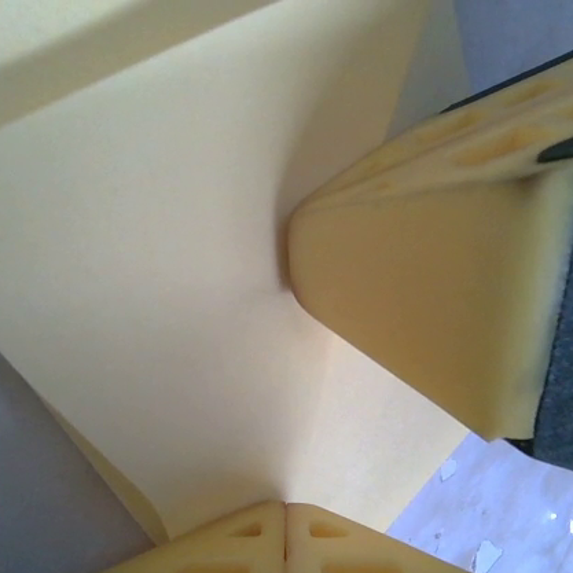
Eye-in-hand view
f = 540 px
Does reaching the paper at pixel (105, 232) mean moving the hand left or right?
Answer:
Left
